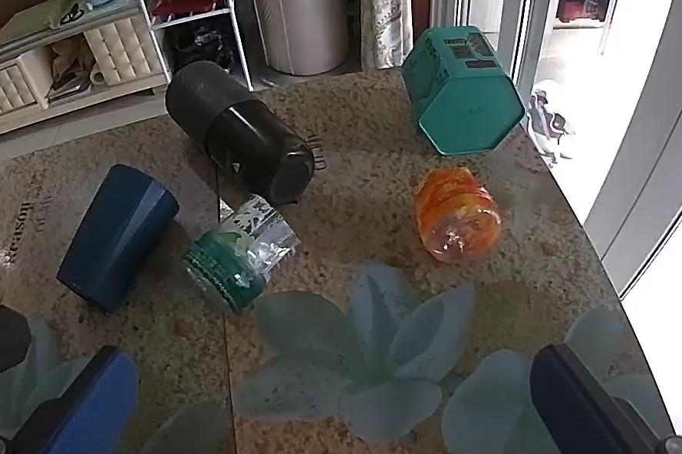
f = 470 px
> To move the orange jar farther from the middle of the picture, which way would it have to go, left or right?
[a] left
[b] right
b
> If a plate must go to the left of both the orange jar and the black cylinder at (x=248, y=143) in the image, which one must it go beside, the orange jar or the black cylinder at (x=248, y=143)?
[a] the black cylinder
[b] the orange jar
a
